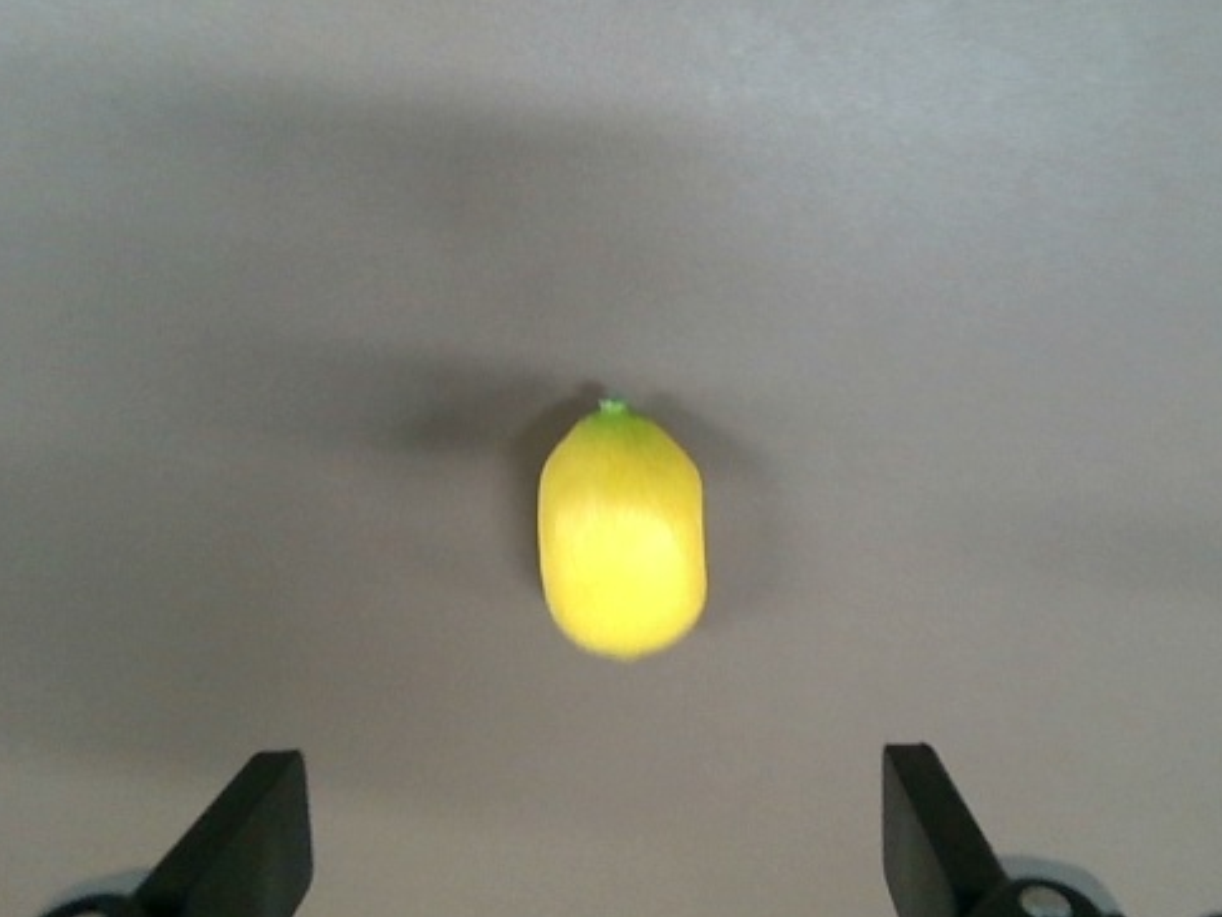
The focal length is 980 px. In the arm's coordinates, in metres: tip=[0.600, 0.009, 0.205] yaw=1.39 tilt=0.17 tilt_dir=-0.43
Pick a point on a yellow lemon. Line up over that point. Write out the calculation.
Yellow lemon: at (619, 488)
Going straight down, the gripper lands at: (643, 456)
Offset right in the image ≈ -0.007 m
Offset up in the image ≈ -0.007 m
Image right, in the arm's axes = (cos(yaw), sin(yaw)) = (cos(1.39), sin(1.39)) = (0.180, 0.984)
Image up, in the arm's axes = (-sin(yaw), cos(yaw)) = (-0.984, 0.180)
Move = offset right × image right + offset up × image up = -0.007 × (0.180, 0.984) + (-0.007) × (-0.984, 0.180) = (0.006, -0.008) m
Goal = tip + move = (0.600, 0.009) + (0.006, -0.008) = (0.606, 0.001) m
Length of the move = √(0.006² + (-0.008)²) = 0.010 m
Lined up before moving (within 0.02 m)? 0.010 < 0.02, so yes
